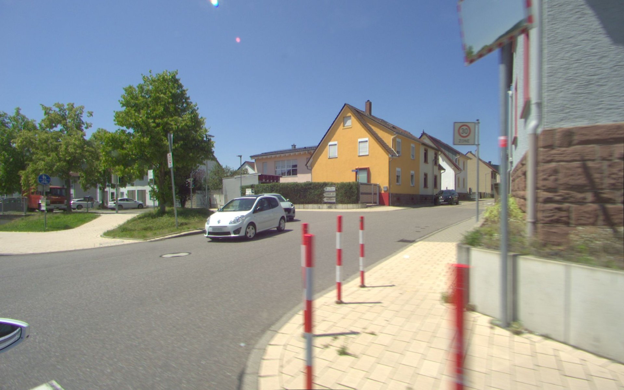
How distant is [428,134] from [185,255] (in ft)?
164

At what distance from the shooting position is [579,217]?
12.2 ft

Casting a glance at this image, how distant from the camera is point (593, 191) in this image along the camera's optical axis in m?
3.68

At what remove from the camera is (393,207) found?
2781 cm

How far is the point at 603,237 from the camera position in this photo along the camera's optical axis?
3433 millimetres

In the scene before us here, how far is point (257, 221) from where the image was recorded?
11041mm

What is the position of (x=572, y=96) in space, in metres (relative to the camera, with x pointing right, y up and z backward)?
(3.10, 1.20, -3.80)

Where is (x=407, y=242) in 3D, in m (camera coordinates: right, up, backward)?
(2.93, -1.23, -9.87)

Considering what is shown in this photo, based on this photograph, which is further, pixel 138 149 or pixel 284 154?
pixel 284 154

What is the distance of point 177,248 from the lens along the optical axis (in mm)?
9531

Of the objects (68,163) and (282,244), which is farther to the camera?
(68,163)

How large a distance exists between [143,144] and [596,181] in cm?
1774

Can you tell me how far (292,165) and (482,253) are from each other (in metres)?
37.1

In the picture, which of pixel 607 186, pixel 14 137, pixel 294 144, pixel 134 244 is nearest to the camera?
pixel 607 186

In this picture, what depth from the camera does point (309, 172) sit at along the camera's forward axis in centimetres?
3819

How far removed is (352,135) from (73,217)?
2347 cm

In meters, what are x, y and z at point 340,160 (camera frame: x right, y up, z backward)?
(2.87, 3.97, -32.16)

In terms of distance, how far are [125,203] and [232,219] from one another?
35.8m

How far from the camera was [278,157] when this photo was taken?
41.3 m

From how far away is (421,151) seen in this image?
35924 mm

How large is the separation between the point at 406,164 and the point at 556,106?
96.3 ft

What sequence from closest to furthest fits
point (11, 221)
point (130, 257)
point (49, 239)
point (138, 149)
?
point (130, 257)
point (49, 239)
point (138, 149)
point (11, 221)

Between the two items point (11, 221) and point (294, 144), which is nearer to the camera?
point (11, 221)
